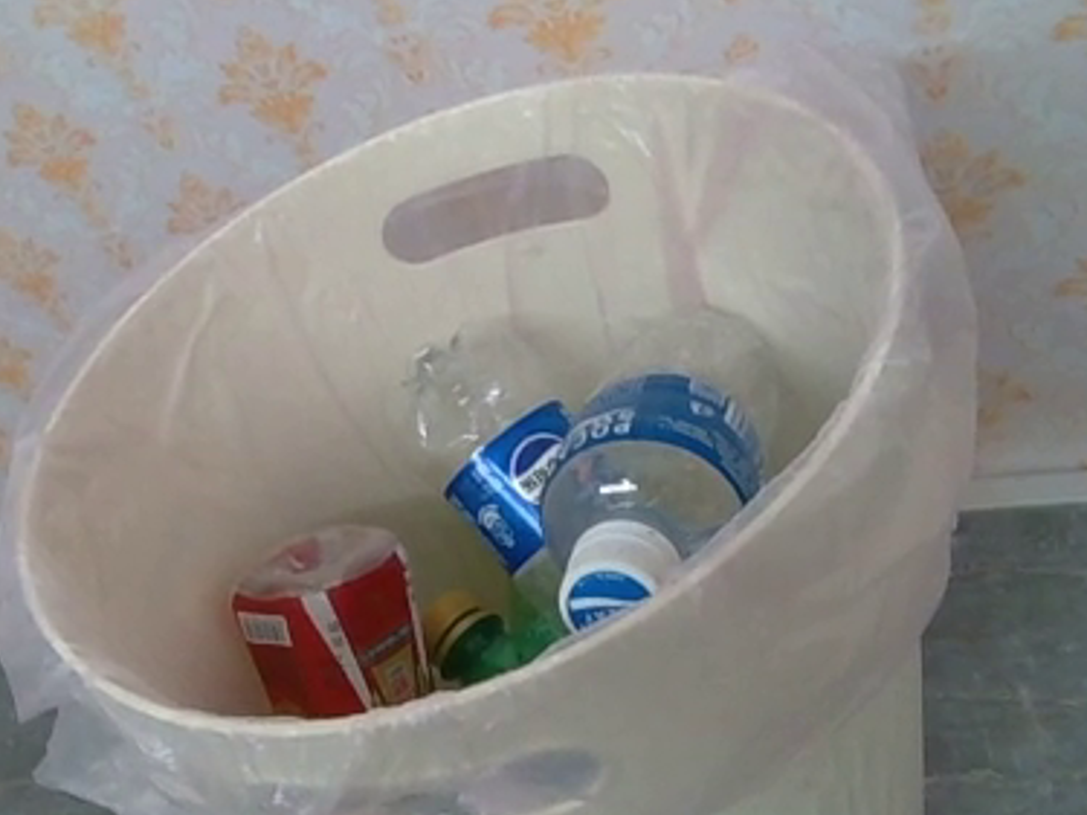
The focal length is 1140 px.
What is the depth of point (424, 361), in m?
0.431
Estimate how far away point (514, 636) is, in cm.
44.1
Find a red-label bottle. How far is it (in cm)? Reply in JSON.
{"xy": [326, 625], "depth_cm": 38.8}
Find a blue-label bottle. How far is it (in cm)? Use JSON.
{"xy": [650, 451], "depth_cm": 32.3}
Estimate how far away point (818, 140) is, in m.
0.314
